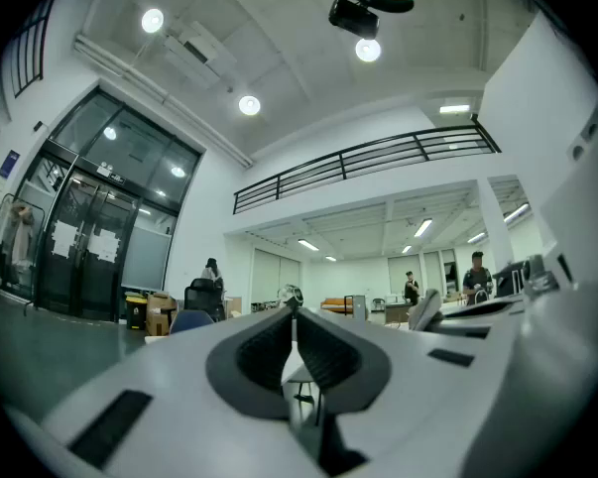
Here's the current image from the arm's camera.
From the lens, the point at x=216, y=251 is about 3.43 m away.
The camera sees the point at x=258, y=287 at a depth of 4.60 m.
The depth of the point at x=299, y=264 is 6.97 m.
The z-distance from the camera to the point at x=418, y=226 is 3.61 m.
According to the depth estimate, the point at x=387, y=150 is 2.34 m from the camera.
